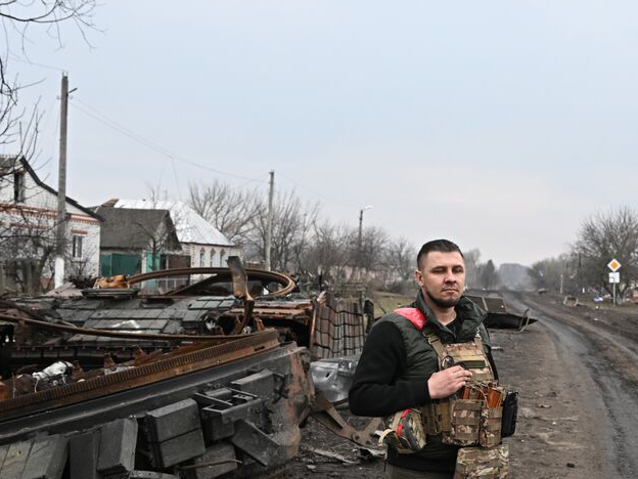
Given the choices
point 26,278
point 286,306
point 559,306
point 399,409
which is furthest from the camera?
point 559,306

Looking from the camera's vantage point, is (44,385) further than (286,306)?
No

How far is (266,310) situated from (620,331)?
18.5 meters

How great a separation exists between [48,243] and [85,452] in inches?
778

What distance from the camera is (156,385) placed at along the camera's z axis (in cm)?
498

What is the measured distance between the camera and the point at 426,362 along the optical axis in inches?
130

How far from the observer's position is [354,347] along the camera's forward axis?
940 cm

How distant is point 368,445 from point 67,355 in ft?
8.15

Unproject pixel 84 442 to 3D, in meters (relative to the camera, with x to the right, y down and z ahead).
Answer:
(-1.21, 1.09, 4.42)

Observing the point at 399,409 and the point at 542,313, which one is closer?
the point at 399,409

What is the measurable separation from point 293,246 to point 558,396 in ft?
100.0

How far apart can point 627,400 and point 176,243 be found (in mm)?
33372

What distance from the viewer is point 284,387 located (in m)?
5.67

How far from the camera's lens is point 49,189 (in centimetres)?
1633

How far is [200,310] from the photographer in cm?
664

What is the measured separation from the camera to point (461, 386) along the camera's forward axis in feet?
10.3

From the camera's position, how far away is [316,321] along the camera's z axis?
725 centimetres

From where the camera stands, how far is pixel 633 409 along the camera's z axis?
9.52 m

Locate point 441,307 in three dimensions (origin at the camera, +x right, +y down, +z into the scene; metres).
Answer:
(0.55, 0.30, 3.45)

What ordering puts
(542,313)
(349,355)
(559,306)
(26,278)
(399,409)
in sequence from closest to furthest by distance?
1. (399,409)
2. (349,355)
3. (26,278)
4. (542,313)
5. (559,306)

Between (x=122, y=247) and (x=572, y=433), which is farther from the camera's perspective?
(x=122, y=247)

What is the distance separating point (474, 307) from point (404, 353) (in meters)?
0.45

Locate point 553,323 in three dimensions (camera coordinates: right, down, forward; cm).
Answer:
(817, 293, 2635)
